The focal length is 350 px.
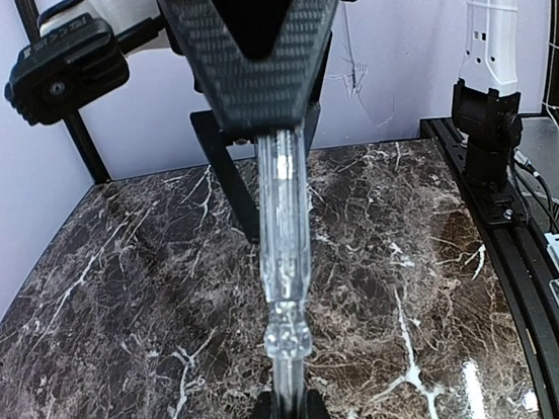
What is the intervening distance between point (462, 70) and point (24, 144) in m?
0.75

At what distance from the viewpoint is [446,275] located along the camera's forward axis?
1.123ft

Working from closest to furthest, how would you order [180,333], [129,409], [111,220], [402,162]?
[129,409]
[180,333]
[402,162]
[111,220]

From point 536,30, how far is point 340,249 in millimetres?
568

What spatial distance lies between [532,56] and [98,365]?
33.87 inches

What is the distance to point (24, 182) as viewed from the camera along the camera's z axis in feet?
1.80

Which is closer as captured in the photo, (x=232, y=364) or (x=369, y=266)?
(x=232, y=364)

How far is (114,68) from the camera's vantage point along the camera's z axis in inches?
5.32

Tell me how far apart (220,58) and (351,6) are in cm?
56.3

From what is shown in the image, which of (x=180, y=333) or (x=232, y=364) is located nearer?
(x=232, y=364)

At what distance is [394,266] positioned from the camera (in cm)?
37.1

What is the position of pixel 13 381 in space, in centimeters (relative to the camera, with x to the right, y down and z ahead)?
(-35.5, 22.4, 32.7)

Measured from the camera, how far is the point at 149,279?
43.5 cm

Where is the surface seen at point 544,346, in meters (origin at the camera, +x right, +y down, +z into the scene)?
(0.252, 0.128, 0.245)

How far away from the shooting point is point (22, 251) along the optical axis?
0.52 m

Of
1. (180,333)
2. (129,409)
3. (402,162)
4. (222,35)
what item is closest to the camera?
(222,35)

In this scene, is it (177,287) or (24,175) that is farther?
(24,175)

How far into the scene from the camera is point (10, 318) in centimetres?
42.1

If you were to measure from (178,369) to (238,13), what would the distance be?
33.9 centimetres

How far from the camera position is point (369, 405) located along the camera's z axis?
0.26 meters

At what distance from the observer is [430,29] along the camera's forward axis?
521 millimetres

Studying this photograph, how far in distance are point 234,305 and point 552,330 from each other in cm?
34.4

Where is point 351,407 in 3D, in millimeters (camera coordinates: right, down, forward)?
(62, 168, 259)
